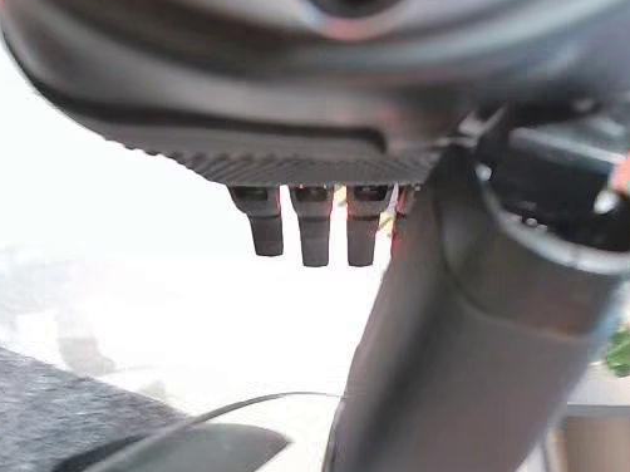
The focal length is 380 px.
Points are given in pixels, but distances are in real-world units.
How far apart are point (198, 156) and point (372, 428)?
6.1 cm

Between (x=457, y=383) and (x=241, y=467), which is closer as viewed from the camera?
(x=457, y=383)

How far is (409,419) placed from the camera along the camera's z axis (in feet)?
0.198

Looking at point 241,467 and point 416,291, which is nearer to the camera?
point 416,291

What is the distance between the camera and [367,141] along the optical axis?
6.3 cm

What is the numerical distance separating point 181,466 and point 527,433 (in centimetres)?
17.6

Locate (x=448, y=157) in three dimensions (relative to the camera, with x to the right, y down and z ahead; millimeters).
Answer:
(21, -12, 59)

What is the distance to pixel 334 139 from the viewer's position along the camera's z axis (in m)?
0.063

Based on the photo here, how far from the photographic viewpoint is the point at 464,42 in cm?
4.7

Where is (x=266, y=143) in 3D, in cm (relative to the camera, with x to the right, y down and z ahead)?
(-0.8, -1.5, 6.7)

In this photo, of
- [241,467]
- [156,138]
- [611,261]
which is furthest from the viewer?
[241,467]

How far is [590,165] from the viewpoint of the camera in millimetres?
48

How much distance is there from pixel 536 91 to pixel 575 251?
21 millimetres

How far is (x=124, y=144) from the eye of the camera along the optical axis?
2.78 inches

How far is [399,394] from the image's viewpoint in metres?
0.060

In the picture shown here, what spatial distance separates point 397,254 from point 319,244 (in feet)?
0.390

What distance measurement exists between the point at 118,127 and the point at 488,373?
69 millimetres

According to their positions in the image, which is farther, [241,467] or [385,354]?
[241,467]

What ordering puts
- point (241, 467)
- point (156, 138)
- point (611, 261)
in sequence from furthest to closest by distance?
point (241, 467) → point (156, 138) → point (611, 261)

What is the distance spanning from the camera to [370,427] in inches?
2.62

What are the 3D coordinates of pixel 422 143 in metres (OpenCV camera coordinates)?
(0.017, -0.015, 0.061)

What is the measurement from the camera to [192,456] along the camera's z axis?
0.602ft
